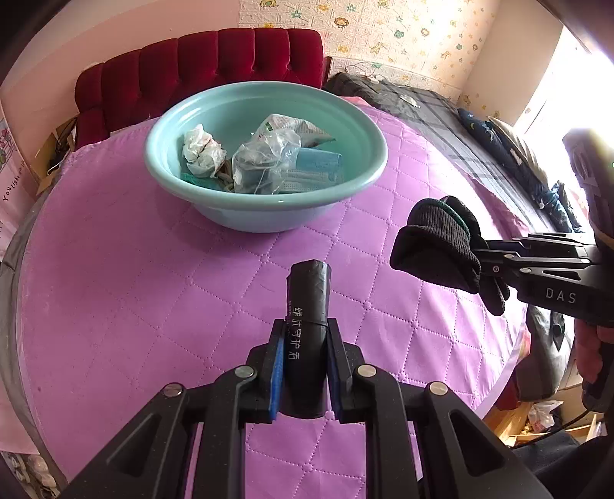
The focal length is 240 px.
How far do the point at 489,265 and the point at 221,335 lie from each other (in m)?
0.23

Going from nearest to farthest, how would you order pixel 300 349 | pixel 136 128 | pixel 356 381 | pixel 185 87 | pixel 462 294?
pixel 356 381 → pixel 300 349 → pixel 462 294 → pixel 136 128 → pixel 185 87

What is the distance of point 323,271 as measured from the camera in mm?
119

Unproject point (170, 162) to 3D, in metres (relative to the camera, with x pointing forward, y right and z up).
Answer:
(0.212, -0.146, 0.113)

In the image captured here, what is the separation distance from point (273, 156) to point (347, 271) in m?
0.14

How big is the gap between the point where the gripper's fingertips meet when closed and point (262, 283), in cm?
11.4

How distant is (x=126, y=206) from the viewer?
24.6cm

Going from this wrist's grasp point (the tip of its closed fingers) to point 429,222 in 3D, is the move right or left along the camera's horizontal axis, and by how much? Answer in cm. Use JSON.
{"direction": "right", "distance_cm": 8.2}

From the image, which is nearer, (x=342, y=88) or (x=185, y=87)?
(x=185, y=87)

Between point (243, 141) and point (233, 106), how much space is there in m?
0.06

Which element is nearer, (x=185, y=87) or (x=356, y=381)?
(x=356, y=381)

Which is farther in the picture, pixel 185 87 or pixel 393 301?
pixel 185 87

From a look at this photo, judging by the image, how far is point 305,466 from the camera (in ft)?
0.52

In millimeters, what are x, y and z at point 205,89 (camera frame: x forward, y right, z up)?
(776, -441, 795)

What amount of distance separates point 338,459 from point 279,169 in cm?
28.8

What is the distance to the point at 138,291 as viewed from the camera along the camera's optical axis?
0.21m

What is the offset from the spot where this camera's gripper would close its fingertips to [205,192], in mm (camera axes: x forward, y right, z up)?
(25, -71, 88)

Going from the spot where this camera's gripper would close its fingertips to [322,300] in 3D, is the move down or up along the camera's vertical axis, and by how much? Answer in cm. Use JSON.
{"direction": "up", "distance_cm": 1.8}

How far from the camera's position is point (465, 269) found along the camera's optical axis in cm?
11.7

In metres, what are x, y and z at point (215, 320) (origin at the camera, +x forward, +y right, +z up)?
(0.211, -0.083, -0.052)

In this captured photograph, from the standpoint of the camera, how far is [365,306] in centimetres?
23.9

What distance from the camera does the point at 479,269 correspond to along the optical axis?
115 mm

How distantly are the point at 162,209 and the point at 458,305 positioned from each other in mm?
395

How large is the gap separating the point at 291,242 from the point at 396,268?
13.9 centimetres

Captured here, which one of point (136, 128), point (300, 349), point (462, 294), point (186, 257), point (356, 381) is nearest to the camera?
point (356, 381)

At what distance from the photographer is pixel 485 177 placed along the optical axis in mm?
874

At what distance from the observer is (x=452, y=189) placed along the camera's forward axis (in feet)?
1.15
